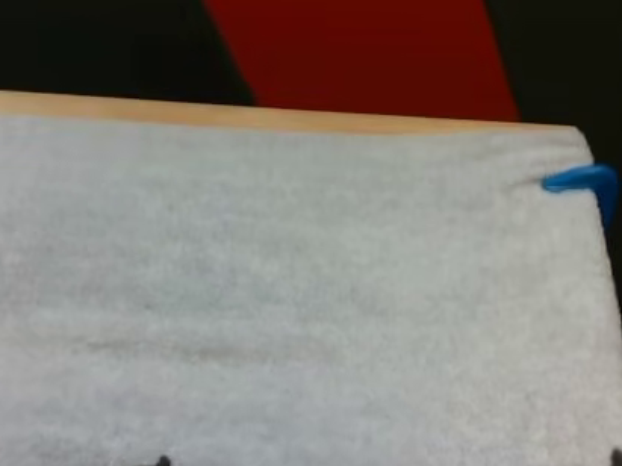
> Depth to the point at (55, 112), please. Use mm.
It's roughly 749 millimetres from the lens.
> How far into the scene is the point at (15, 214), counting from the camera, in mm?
About 656 millimetres.
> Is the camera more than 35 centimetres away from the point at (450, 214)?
yes
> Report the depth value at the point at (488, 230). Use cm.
I'd say 64 centimetres.
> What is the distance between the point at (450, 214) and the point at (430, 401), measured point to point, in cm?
That's roughly 17 centimetres.
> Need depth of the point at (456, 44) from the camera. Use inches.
Approximately 42 inches.
